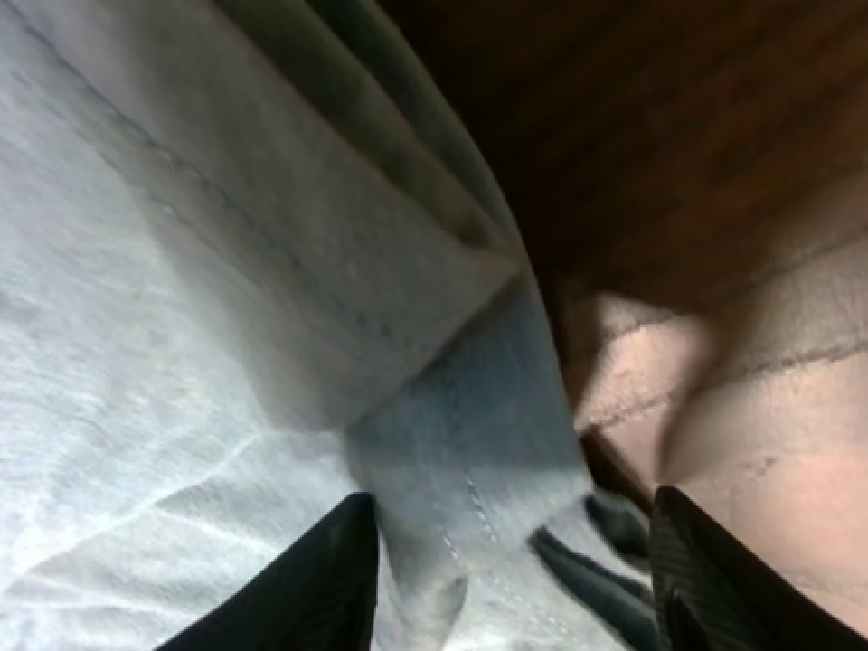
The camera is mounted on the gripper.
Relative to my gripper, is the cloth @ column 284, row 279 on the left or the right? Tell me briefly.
Left.
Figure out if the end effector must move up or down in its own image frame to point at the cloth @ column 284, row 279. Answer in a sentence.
That's a move up.
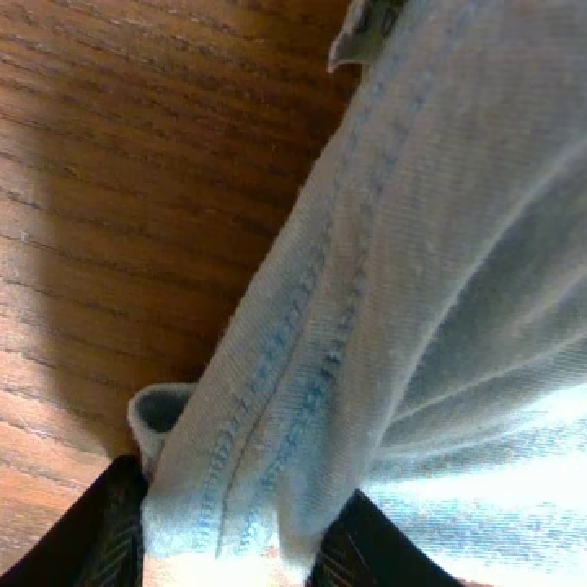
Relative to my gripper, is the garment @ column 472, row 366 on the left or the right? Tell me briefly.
Right.
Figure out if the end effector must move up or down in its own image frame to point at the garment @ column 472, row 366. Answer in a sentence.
That's a move up.
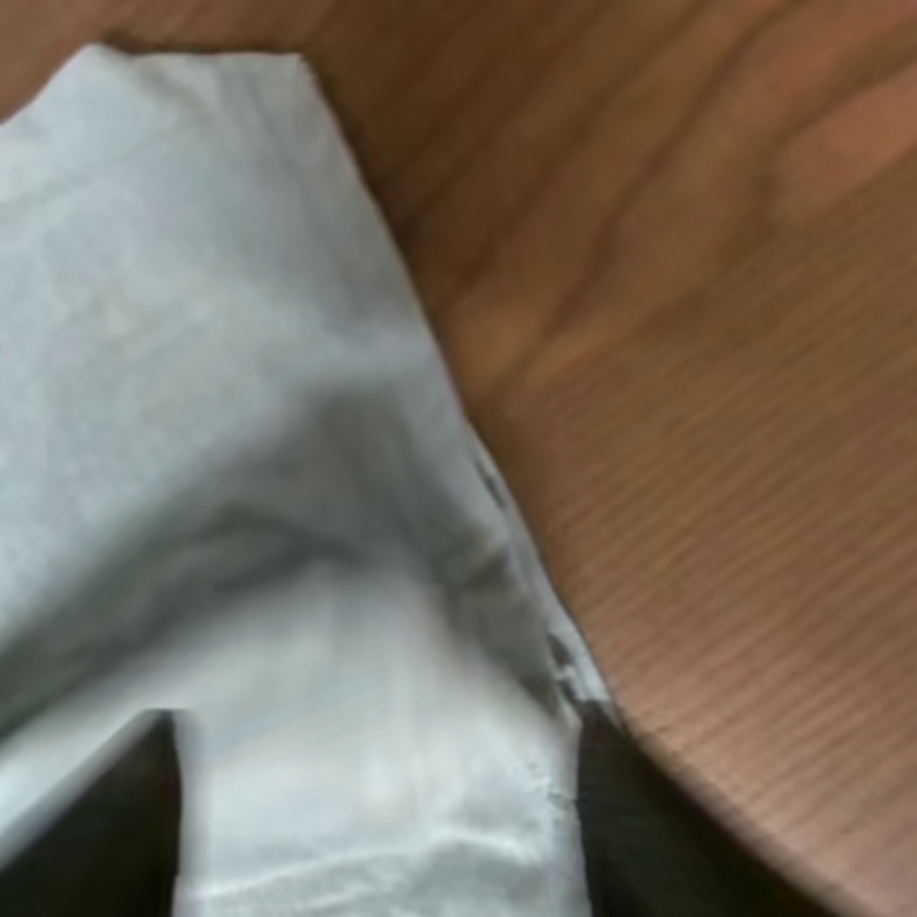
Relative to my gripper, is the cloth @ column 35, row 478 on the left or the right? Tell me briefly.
Left.
